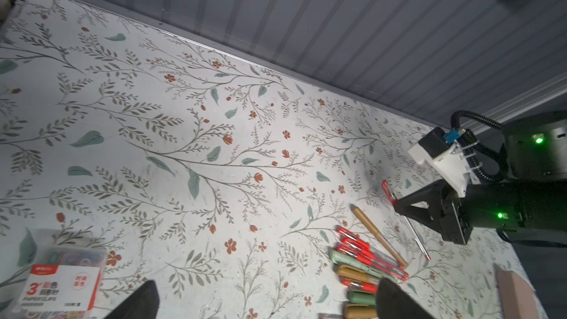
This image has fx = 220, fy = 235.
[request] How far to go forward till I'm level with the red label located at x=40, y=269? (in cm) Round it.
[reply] Approximately 6 cm
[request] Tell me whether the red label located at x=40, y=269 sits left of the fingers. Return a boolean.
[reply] True
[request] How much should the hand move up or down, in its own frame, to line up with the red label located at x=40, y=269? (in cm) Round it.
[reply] Down 7 cm
